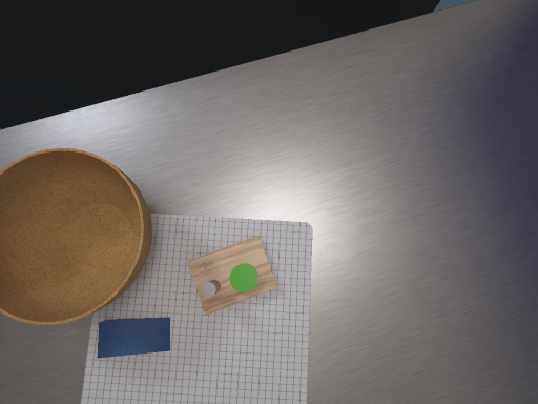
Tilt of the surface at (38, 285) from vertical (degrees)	30
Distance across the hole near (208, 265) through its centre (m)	0.014
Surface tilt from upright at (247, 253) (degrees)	90
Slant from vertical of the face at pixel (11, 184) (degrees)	6
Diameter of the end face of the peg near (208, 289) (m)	0.019
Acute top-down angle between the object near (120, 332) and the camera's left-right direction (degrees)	2
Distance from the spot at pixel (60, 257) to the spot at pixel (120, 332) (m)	0.137
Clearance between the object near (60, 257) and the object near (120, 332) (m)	0.037
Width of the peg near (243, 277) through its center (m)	0.039
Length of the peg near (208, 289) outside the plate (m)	0.048
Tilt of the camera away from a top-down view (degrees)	9
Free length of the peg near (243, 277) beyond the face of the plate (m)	0.010
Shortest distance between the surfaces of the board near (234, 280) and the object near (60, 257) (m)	0.058
